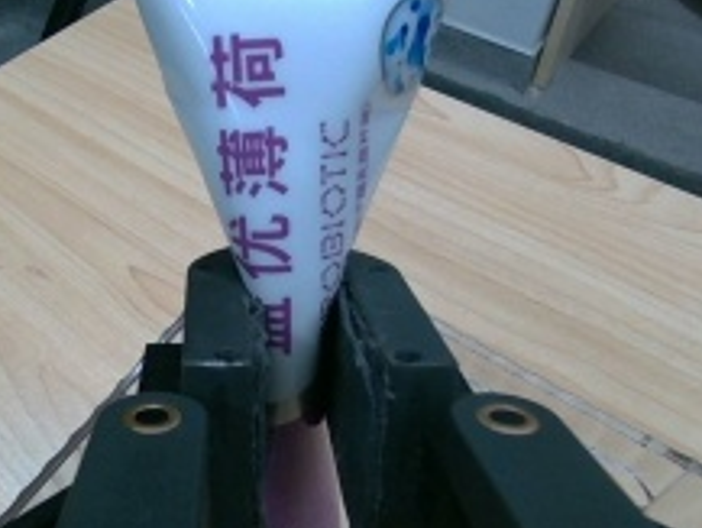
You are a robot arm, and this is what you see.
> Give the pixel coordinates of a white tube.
(289, 118)
